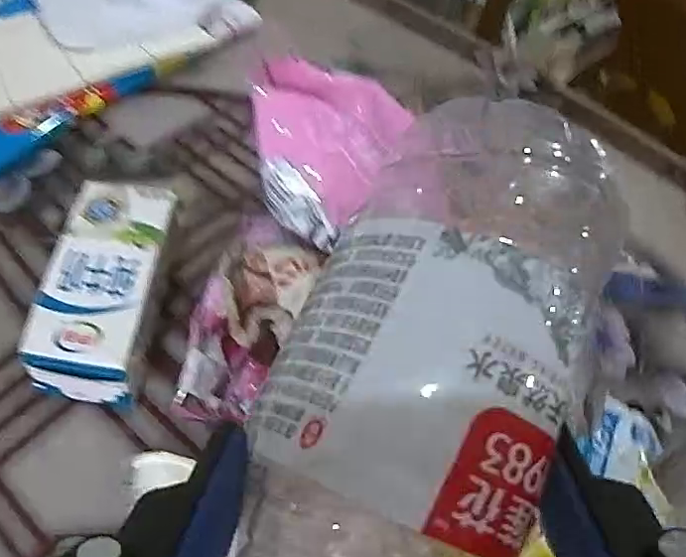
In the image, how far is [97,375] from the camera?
24.7 centimetres

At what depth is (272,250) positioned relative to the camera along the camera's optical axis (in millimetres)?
253

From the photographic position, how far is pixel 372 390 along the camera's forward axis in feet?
0.323

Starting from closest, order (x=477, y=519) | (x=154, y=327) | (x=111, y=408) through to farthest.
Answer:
(x=477, y=519), (x=111, y=408), (x=154, y=327)

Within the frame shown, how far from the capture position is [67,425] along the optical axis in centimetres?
26.0

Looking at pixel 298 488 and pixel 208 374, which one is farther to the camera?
pixel 208 374

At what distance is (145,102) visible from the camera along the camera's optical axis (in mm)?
423

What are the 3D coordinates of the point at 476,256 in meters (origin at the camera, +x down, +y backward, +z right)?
(-0.004, -0.110, 0.024)

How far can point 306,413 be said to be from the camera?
3.92 inches

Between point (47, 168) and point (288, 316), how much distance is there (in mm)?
232

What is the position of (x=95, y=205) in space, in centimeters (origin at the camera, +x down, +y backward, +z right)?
(-3.7, -29.7, -12.8)

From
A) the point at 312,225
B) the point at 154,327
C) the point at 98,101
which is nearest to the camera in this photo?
the point at 312,225

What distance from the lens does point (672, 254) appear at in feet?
1.347

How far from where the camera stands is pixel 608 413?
0.875ft

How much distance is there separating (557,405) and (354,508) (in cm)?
4.3

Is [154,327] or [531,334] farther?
[154,327]

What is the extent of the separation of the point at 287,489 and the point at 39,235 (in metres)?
0.294

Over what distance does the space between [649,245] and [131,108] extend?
39.4cm

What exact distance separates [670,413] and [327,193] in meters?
0.241

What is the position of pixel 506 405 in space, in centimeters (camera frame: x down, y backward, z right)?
(2.2, -9.9, 2.7)

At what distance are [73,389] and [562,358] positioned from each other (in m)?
0.224

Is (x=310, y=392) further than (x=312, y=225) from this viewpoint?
No

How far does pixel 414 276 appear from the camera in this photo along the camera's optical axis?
10.8cm
